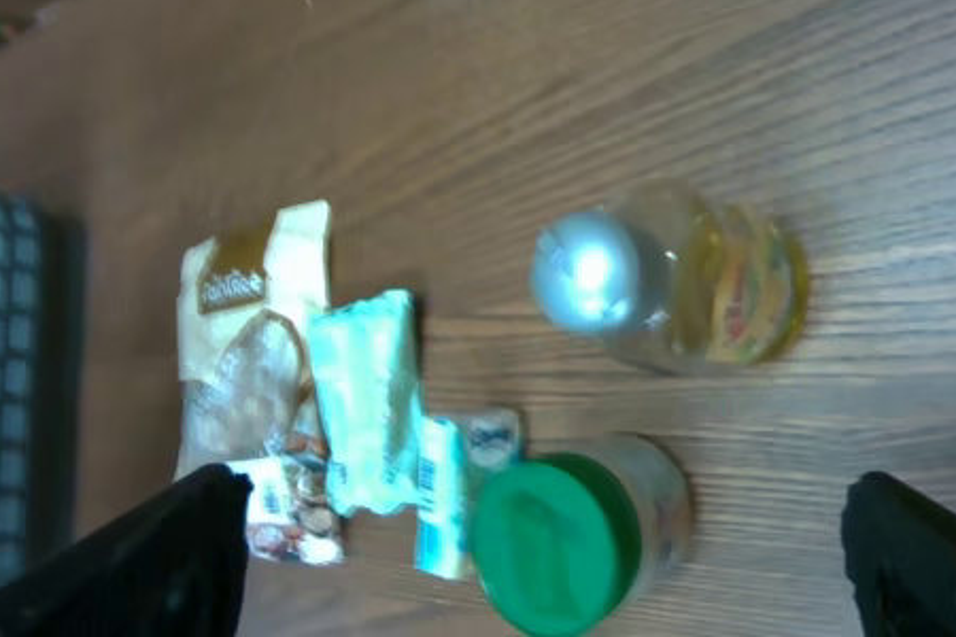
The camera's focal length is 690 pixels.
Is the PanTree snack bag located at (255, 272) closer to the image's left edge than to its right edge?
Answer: yes
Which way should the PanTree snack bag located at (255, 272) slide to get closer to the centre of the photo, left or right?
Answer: right
